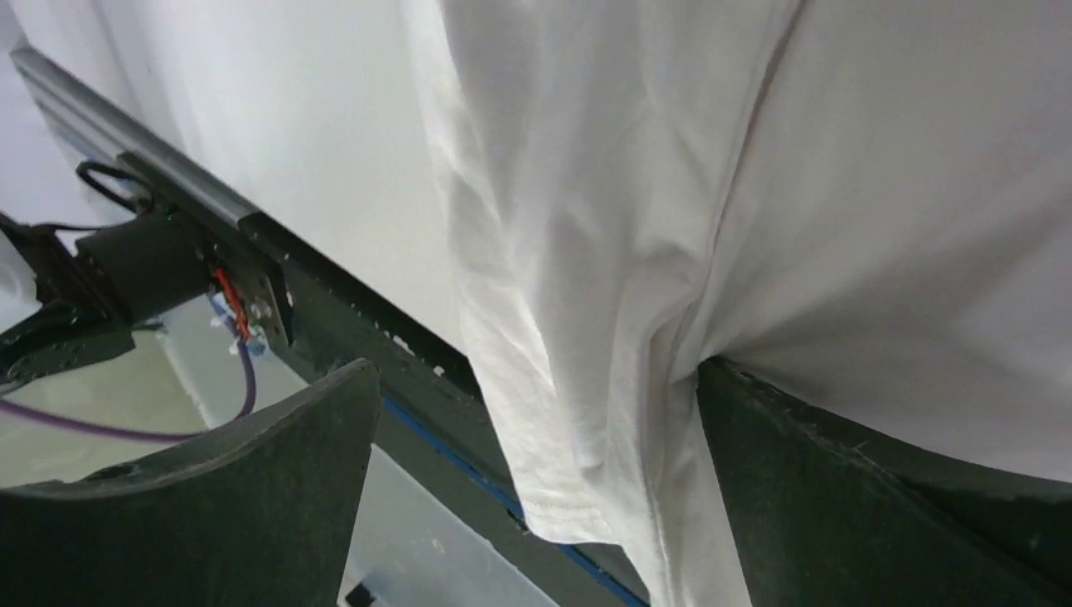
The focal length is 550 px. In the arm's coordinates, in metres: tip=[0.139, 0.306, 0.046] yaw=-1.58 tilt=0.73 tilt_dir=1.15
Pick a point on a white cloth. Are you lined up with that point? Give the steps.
White cloth: pixel (754, 177)
Spot straight below the gripper: (562, 349)
Offset right in the picture ~ 0.036 m
Offset up in the picture ~ 0.056 m
Picture right, in the arm's axes = (cos(yaw), sin(yaw)) = (cos(-1.58), sin(-1.58)) = (-0.009, -1.000)
Picture up, in the arm's axes = (-sin(yaw), cos(yaw)) = (1.000, -0.009)
Move = offset right * picture right + offset up * picture up = 0.036 * (-0.009, -1.000) + 0.056 * (1.000, -0.009) = (0.056, -0.037) m
Target = tip + move = (0.139, 0.306) + (0.056, -0.037) = (0.195, 0.269) m
Distance to move = sqrt(0.056**2 + (-0.037)**2) = 0.067 m
Lined up (within 0.02 m)? 0.067 >= 0.02, so no
